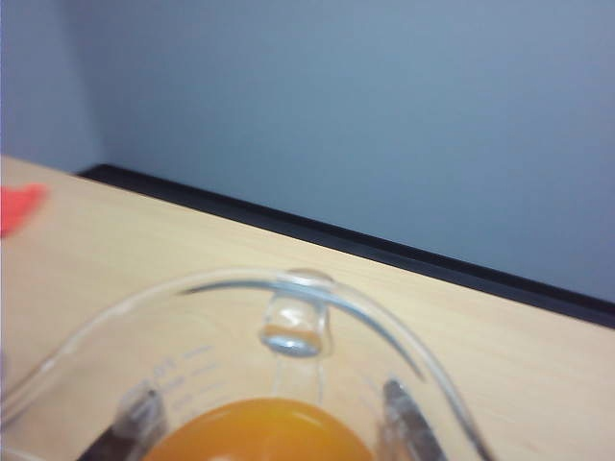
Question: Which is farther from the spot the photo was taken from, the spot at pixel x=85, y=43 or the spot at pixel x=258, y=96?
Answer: the spot at pixel x=85, y=43

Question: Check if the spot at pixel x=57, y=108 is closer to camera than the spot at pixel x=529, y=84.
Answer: nope

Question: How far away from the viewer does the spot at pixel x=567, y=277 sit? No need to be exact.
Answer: around 5 ft

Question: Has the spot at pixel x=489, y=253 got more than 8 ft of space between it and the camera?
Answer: nope

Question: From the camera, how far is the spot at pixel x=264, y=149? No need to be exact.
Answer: around 6 ft

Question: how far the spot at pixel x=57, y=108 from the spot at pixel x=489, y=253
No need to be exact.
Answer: around 7 ft

